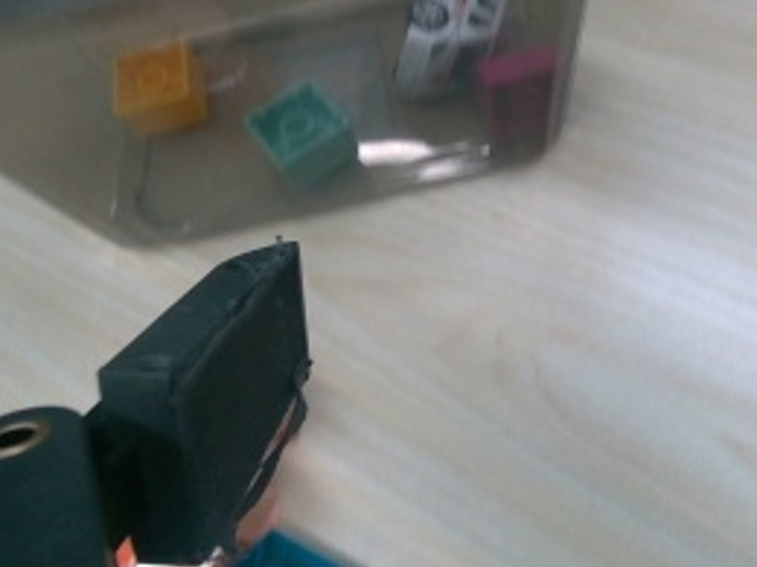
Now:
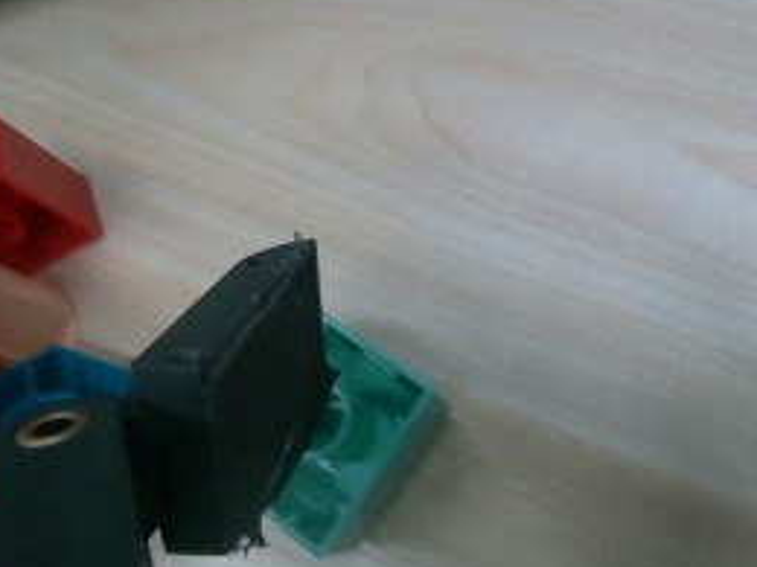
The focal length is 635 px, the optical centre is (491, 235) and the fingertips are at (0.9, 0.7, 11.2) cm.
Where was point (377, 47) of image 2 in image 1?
[505, 316]
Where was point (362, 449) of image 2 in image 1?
out of view
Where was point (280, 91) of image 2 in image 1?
[433, 340]
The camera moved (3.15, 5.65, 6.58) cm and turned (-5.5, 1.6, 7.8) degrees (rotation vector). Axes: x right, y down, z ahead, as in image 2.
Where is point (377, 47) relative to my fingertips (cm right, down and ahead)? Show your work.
Match in image 1: (505, 316)
Lens distortion: small
Without the rotation = (505, 316) rotated by (5.5, -1.6, -7.8) degrees = (494, 253)
Parallax in y = 253 - 47 = 206 px
Pixels from centre = 253 - 235 = 18 px
Depth = (focal length · move down - pixels from centre · move ahead) / parallax = (635 · 5.65 - 18 · 6.58) / 206 = (3587.75 - 118.44) / 206 = 3469.31 / 206 = 16.8 cm
Right of the camera = (x - centre x) · depth / focal length = (377 - 491) · 16.8 / 635 = -3.0 cm
Down from the camera = (y - centre y) · depth / focal length = (47 - 235) · 16.8 / 635 = -5.0 cm
From the fingertips = (right, down, depth) - fingertips = (-3.0, -5.0, 16.8) - (0.9, 0.7, 11.2) = (-3.9, -5.7, 5.6) cm
Would the fingertips close on that exact spot? no
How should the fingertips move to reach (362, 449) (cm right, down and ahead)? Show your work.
Match in image 1: out of view, so can't triangulate
Estimated depth ≈ 11.8 cm
Right of the camera = (x - centre x) · depth / focal length = (362 - 491) · 11.8 / 635 = -2.4 cm
Down from the camera = (y - centre y) · depth / focal length = (449 - 235) · 11.8 / 635 = 4.0 cm
From the fingertips = (right, down, depth) - fingertips = (-2.4, 4.0, 11.8) - (0.9, 0.7, 11.2) = (-3.3, 3.3, 0.6) cm
Would the fingertips close on that exact spot? no
